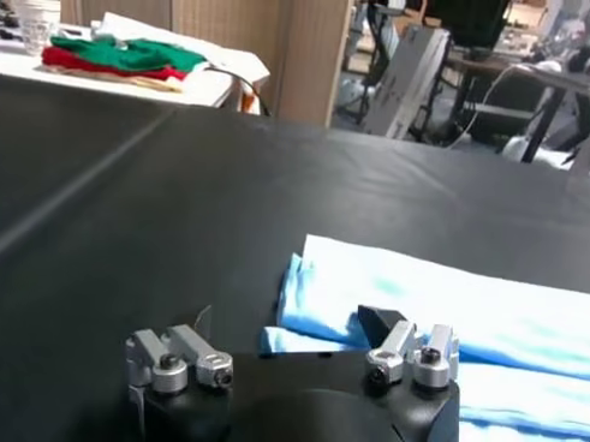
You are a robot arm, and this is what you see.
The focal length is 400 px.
Tell me the distance between the surface at (106,124) and the surface at (191,79). -> Around 278 mm
Is the distance from the camera to the surface at (380,48) smaller than the distance from the camera to the surface at (564,275)? -> No
Looking at this photo, would you say the surface at (9,51) is nearer to the camera than the surface at (457,196)? -> No
Find out if the surface at (341,278) is farther than 360 mm from the camera -> No
